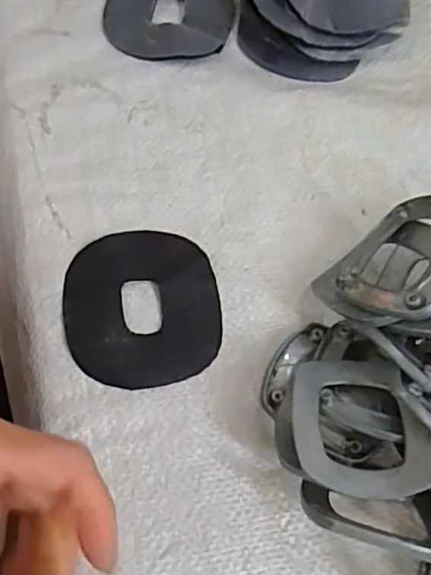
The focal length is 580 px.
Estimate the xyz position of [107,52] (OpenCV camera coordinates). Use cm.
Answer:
(-6.6, -13.9, 34.6)

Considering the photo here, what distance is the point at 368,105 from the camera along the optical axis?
354mm

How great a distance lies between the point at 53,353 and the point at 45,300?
2.9cm

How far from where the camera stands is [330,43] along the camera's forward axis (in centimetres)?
35.8

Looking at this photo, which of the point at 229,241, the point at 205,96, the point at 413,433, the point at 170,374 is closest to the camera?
the point at 413,433

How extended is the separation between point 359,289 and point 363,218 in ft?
0.228

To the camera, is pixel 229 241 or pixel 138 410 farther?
pixel 229 241

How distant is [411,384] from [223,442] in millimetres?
85

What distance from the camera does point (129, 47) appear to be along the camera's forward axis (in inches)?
13.74

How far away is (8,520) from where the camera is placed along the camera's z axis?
0.228m

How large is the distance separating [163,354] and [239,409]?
0.045m

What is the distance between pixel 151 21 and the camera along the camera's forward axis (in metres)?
0.358

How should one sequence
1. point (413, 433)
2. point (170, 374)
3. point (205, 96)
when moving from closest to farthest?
point (413, 433), point (170, 374), point (205, 96)

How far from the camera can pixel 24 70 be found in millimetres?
337

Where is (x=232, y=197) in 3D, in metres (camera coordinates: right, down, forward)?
(0.008, -0.049, 0.325)

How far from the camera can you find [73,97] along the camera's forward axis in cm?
33.0

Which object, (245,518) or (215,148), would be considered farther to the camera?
(215,148)

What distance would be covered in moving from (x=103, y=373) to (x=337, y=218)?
0.153 m

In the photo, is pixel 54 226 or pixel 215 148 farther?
pixel 215 148

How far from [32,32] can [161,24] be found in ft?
0.260

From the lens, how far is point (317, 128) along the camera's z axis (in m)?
0.348

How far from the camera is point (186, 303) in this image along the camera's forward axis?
0.294m

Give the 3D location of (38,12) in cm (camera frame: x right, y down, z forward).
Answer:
(-11.0, -16.9, 35.3)
